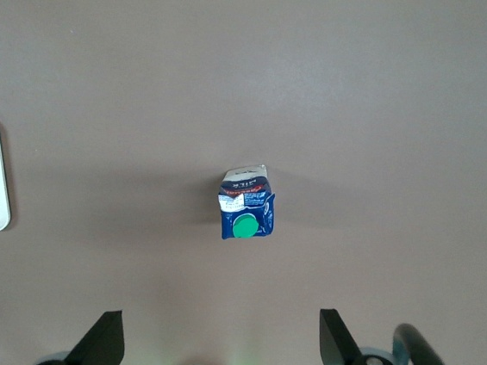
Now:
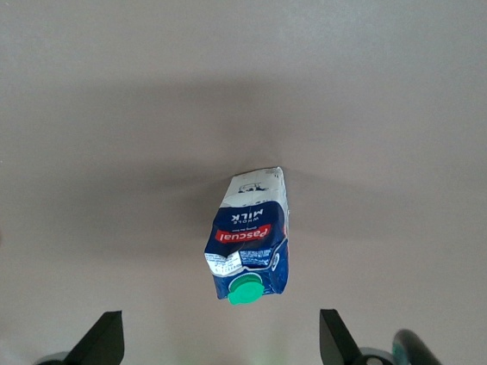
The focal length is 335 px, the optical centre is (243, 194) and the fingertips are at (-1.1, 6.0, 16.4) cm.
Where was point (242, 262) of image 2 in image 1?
[245, 202]
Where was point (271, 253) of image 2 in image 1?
[265, 197]
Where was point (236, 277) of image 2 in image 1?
[239, 215]
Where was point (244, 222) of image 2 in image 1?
[242, 186]
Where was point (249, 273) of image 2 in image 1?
[248, 213]
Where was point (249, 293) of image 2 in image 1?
[247, 227]
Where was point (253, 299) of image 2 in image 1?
[250, 233]
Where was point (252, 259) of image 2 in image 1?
[251, 200]
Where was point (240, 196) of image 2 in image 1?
[237, 175]
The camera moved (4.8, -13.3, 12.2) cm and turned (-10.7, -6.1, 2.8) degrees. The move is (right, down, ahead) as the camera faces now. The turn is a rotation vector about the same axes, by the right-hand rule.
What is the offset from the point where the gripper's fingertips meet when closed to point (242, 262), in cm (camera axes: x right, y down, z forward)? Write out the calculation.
Match in image 1: (245, 202)
Lens distortion: small
Corrected for the turn = (245, 202) rotated by (10.7, 6.1, -2.8) degrees = (280, 138)
Parallax in y = 138 - 262 = -124 px
Pixels from centre = 138 - 194 = -56 px
Depth = (focal length · move down - pixels from centre · move ahead) / parallax = (335 · (-13.3) - (-56) · 12.2) / (-124) = (-4455.5 - (-683.2)) / (-124) = -3772.3 / (-124) = 30.4 cm
Right of the camera = (x - centre x) · depth / focal length = (242 - 243) · 30.4 / 335 = -0.1 cm
Down from the camera = (y - centre y) · depth / focal length = (262 - 194) · 30.4 / 335 = 6.2 cm
From the fingertips = (right, down, depth) - fingertips = (-0.1, 6.2, 30.4) - (-1.1, 6.0, 16.4) = (1.0, 0.2, 14.0) cm
Is that point where the fingertips would close? no
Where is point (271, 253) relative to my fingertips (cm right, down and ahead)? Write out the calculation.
Match in image 1: (265, 197)
Lens distortion: small
Corrected for the turn = (265, 197) rotated by (10.7, 6.1, -2.8) degrees = (301, 131)
Parallax in y = 131 - 253 = -122 px
Pixels from centre = 131 - 194 = -63 px
Depth = (focal length · move down - pixels from centre · move ahead) / parallax = (335 · (-13.3) - (-63) · 12.2) / (-122) = (-4455.5 - (-768.6)) / (-122) = -3686.9 / (-122) = 30.2 cm
Right of the camera = (x - centre x) · depth / focal length = (271 - 243) · 30.2 / 335 = 2.5 cm
Down from the camera = (y - centre y) · depth / focal length = (253 - 194) · 30.2 / 335 = 5.3 cm
From the fingertips = (right, down, depth) - fingertips = (2.5, 5.3, 30.2) - (-1.1, 6.0, 16.4) = (3.6, -0.7, 13.8) cm
Is that point where the fingertips would close? no
